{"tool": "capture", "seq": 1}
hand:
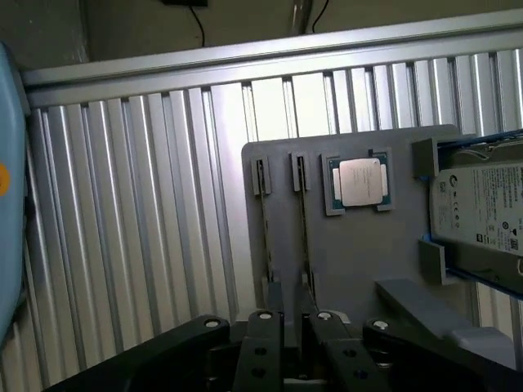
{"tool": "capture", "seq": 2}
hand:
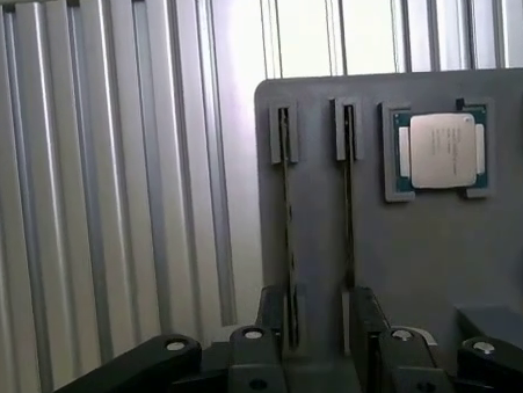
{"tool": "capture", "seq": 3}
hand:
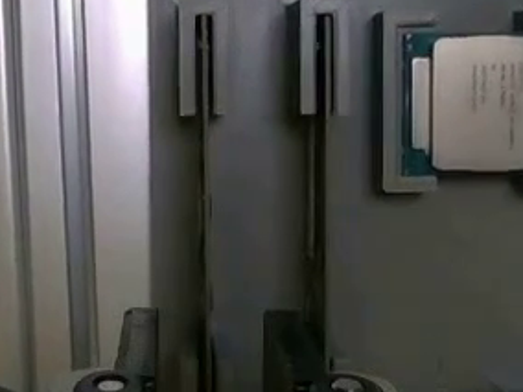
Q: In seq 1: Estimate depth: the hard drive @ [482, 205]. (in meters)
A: 0.229 m or so.
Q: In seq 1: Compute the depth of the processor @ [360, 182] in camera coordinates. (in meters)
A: Approximately 0.291 m.
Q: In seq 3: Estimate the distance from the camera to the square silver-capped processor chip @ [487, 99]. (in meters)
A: About 0.235 m from the camera.
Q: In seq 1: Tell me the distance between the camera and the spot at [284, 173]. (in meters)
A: Looks like 0.306 m.
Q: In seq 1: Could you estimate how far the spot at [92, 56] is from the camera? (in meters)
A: Estimated at 1.088 m.
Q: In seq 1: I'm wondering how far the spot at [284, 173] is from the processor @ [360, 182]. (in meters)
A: About 0.069 m, straight-line.
